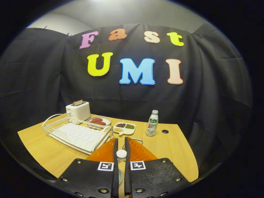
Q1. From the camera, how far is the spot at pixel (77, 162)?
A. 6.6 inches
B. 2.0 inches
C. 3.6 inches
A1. B

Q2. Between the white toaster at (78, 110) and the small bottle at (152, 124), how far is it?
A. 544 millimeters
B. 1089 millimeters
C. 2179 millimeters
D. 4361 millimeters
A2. A

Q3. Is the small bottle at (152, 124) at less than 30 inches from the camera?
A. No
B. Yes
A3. B

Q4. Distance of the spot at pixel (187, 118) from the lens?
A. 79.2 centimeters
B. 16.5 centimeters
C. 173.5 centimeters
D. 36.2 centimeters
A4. A

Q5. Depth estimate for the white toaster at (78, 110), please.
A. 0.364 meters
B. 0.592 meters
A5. B

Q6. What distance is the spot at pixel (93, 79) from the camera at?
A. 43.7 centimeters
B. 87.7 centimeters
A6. B

